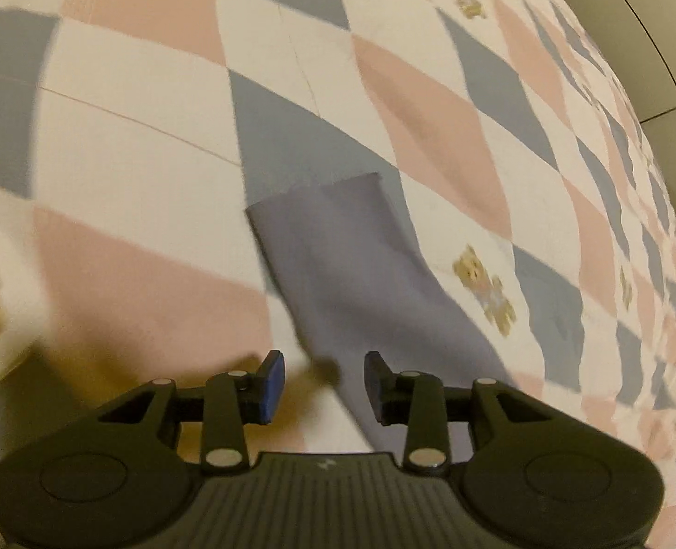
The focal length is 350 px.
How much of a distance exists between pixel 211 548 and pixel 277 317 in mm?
149

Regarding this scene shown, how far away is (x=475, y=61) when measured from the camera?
0.309 metres

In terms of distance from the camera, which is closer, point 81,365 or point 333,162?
point 81,365

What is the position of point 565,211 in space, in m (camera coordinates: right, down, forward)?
(0.264, -0.073, 0.337)

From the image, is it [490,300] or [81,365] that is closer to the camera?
[81,365]

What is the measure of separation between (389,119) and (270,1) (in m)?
0.146

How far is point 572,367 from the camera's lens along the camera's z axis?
323 millimetres

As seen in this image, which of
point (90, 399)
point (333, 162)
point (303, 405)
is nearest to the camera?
point (90, 399)

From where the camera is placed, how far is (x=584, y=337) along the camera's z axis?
1.112 ft

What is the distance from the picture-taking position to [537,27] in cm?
40.6

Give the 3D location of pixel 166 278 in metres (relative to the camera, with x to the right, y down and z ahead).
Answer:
(-0.085, 0.002, 0.158)

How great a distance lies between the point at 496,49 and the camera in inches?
13.04

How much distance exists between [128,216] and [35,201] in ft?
0.186

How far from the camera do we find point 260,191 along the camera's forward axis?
18.9cm

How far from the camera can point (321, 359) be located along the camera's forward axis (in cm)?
19.2

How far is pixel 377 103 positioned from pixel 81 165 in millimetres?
213

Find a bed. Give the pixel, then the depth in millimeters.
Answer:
(155, 131), 162 millimeters

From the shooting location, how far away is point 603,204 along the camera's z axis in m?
0.396
